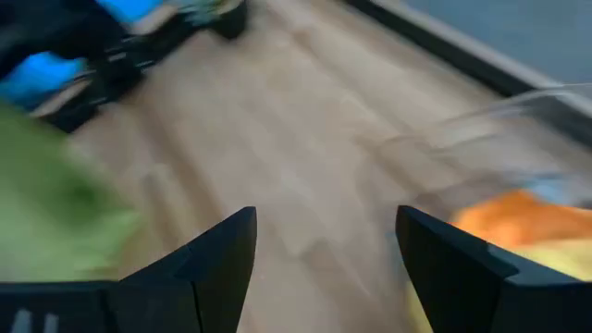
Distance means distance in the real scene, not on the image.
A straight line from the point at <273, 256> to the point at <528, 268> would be 28.9 cm long.
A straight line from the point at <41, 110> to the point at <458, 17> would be 80.0 cm long.
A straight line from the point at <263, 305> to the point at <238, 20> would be 42.9 cm long.
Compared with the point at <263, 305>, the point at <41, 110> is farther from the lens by 32.3 cm.
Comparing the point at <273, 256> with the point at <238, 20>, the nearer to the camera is the point at <273, 256>.
